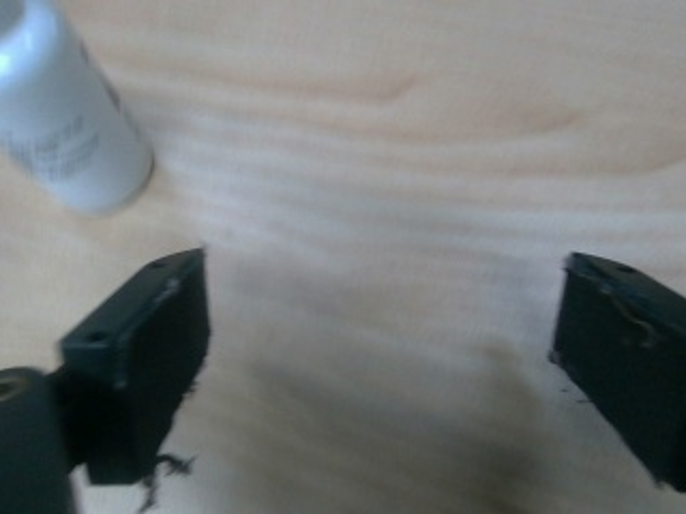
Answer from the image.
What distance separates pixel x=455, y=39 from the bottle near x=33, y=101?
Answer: ~5.0 in
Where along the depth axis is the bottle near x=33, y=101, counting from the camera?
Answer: ~3.8 in
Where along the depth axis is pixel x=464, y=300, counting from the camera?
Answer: ~4.8 in
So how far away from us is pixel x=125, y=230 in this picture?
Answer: ~5.2 in
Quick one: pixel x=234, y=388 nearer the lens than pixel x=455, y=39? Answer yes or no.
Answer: Yes
